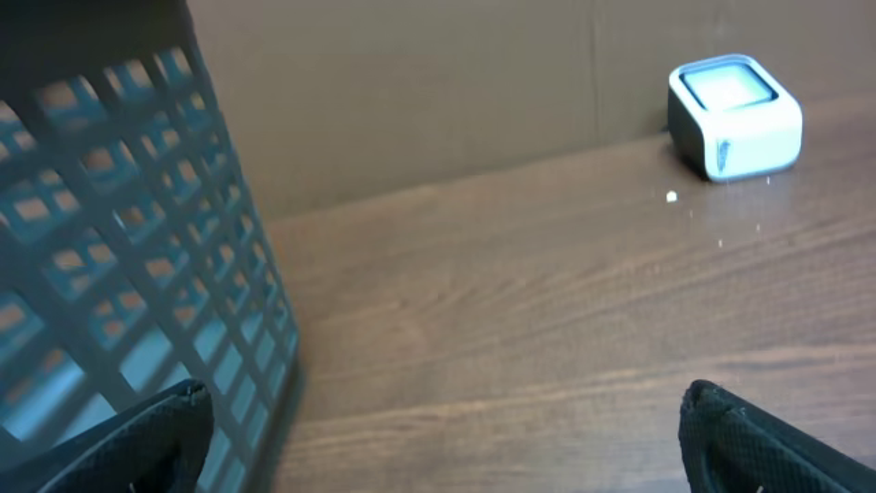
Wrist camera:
How far ahead along the tool axis is the grey basket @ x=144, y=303 from the TCP? A rough figure will do. Answer in a sentence.
Answer:
Only counting the approach direction, the grey basket is forward of the fingertip plane by 8 cm.
What side-to-side motion aligns the claw with the grey basket? A rough figure will do. Answer in a sentence.
Answer:
The side offset from the fingertips to the grey basket works out to 12 cm to the left.
